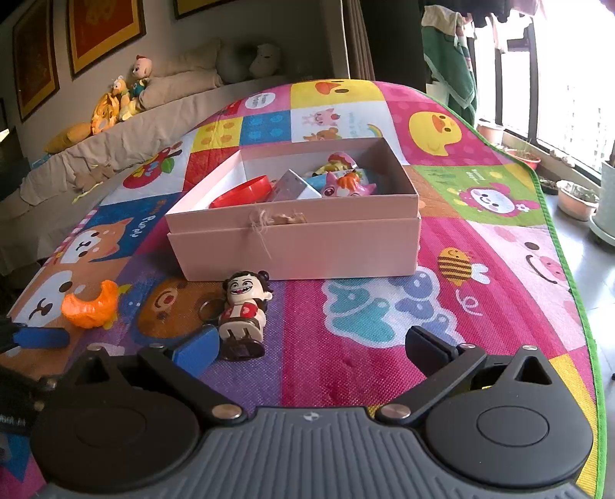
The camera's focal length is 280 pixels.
<question>What distance is the spot at (x=235, y=245) from the camera at, in centimetres? Digits only.</question>
<answer>21.4</answer>
<question>camera to the spot at (x=212, y=202) distance pls
(Unit: centimetres) Digits only.</question>
<answer>28.8</answer>
<question>How big is the depth gap between the spot at (x=116, y=69) and the spot at (x=245, y=260), in centimetres? Digits only.</question>
<answer>94.2</answer>
<question>8cm — is the spot at (x=384, y=369) closer than that to the camera?</question>
<answer>No</answer>
<question>Along the viewing direction, how far away is the spot at (x=432, y=35), in centimetres? Digits only.</question>
<answer>101.7</answer>
<question>At what distance from the camera does the spot at (x=233, y=20) appear, in centimetres? Digits only.</question>
<answer>104.8</answer>
<question>Measure how far the spot at (x=235, y=245) and the spot at (x=233, y=20) are from each other. (Unit: centimetres) Digits only.</question>
<answer>150.6</answer>
